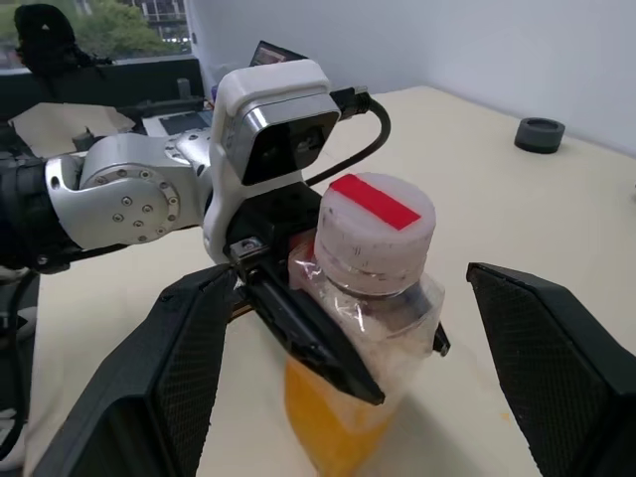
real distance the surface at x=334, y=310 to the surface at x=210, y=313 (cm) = 6.8
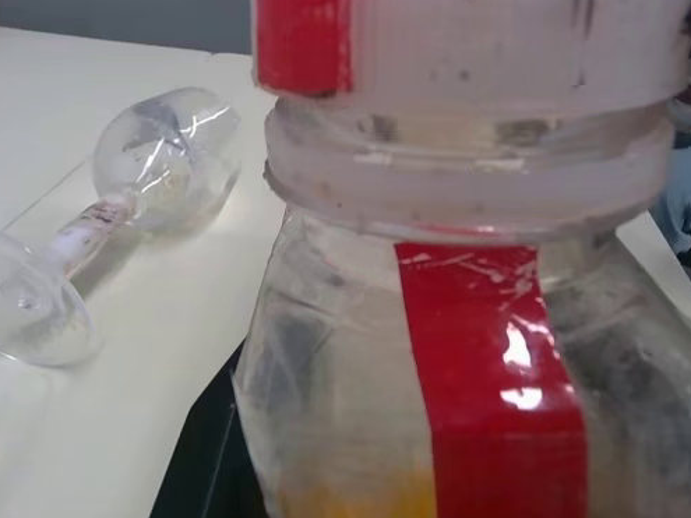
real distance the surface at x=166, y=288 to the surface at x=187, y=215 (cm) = 6.6
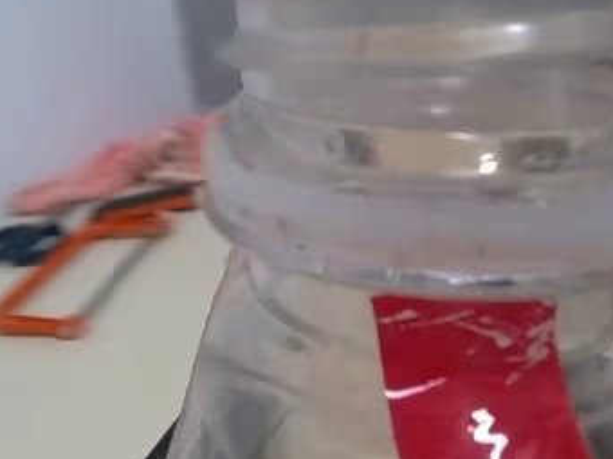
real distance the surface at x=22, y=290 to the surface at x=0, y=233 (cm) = 15.9
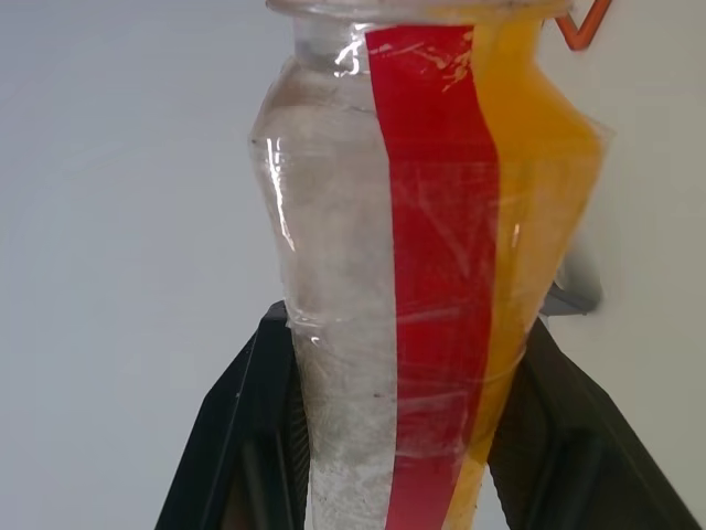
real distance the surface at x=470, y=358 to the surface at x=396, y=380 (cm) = 1.1
